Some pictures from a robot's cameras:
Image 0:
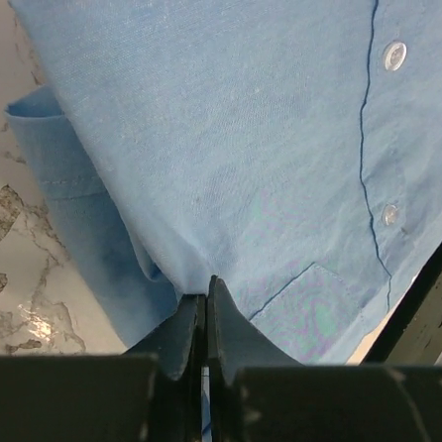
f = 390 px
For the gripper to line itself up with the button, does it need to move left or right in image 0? Right.
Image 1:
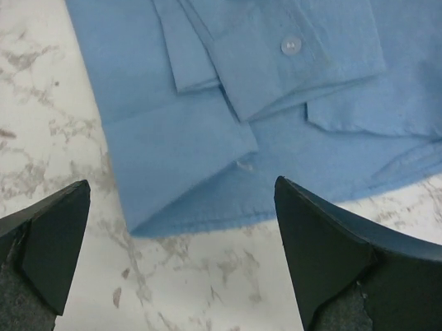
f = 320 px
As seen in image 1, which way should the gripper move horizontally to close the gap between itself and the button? Right.
